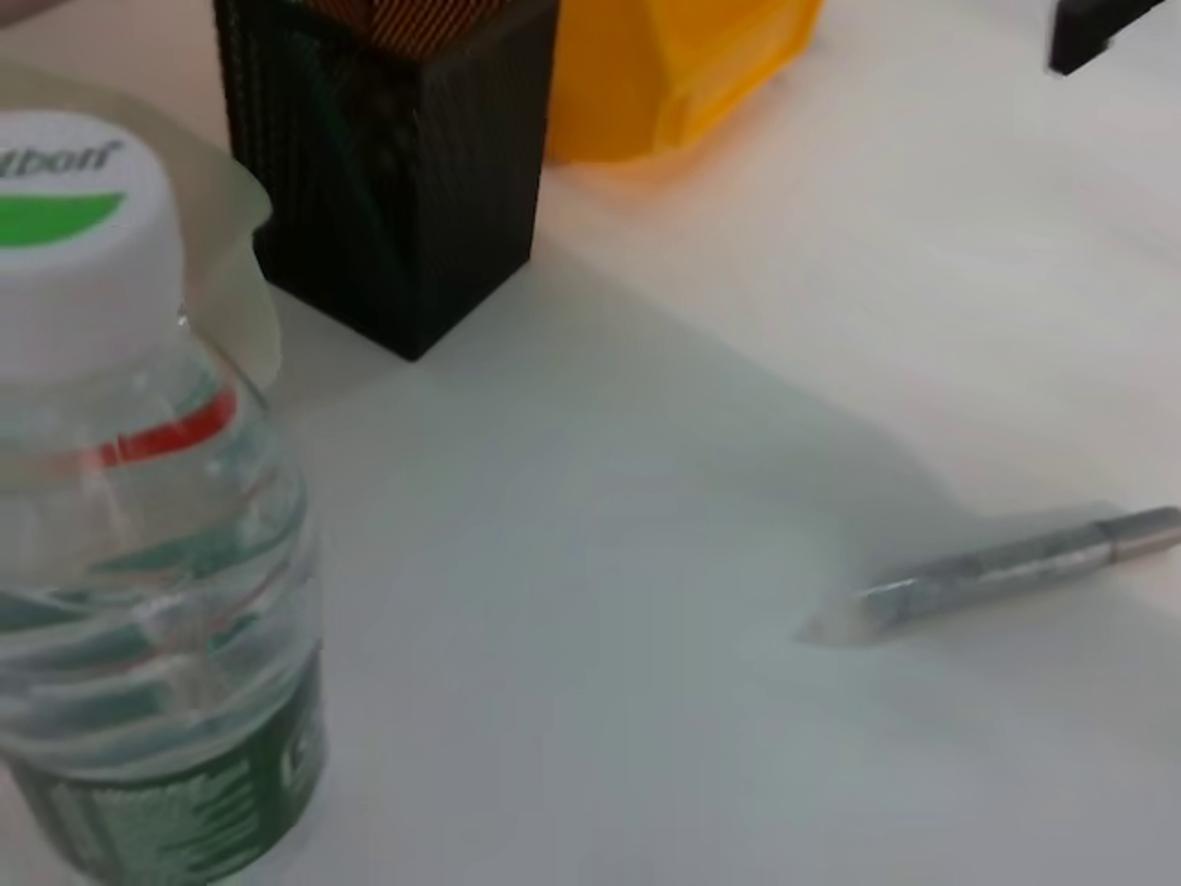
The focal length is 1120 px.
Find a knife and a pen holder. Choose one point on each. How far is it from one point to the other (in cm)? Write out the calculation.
Knife: at (1006, 574), depth ~ 32.6 cm
Pen holder: at (397, 150), depth ~ 30.1 cm
Offset across the image ~ 20.7 cm
Depth offset = 32.6 - 30.1 = 2.5 cm
Total distance = sqrt(offset across the image**2 + depth offset**2) = sqrt(20.7**2 + 2.5**2) = 20.9 cm
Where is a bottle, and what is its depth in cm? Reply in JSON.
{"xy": [130, 556], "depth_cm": 15.5}
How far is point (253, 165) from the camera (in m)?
0.338
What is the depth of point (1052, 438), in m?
0.378
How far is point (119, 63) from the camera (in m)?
0.434
